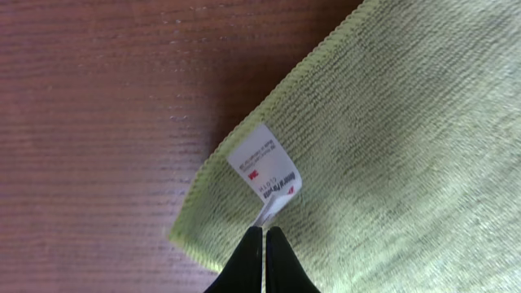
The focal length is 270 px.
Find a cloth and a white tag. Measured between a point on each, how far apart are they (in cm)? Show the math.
Cloth: pixel (389, 115), depth ~ 9.7 cm
White tag: pixel (259, 159), depth ~ 9.9 cm
Difference across the image ~ 5.1 cm
Depth difference = 9.9 - 9.7 = 0.2 cm
Total distance = sqrt(difference across the image**2 + depth difference**2) = sqrt(5.1**2 + 0.2**2) = 5.1 cm
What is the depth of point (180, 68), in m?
0.101
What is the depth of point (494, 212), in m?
0.101
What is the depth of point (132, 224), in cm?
11.3
